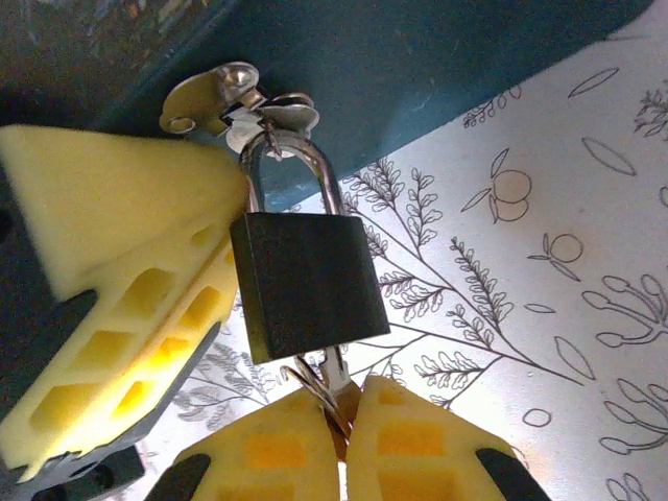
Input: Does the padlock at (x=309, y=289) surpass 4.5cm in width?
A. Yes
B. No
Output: B
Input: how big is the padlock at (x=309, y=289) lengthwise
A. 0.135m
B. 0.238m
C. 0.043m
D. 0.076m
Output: C
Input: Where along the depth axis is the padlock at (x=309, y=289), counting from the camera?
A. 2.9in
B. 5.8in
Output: A
